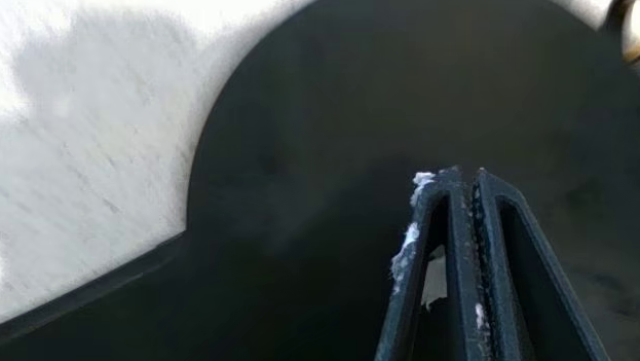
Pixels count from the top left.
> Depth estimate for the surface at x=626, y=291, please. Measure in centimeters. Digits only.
13.6
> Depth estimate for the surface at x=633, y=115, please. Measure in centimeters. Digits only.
14.0
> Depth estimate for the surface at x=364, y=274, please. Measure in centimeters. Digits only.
14.2
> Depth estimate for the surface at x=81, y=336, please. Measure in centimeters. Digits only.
15.1
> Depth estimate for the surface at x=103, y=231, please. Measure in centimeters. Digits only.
34.0
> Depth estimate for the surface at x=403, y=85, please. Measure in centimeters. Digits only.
14.7
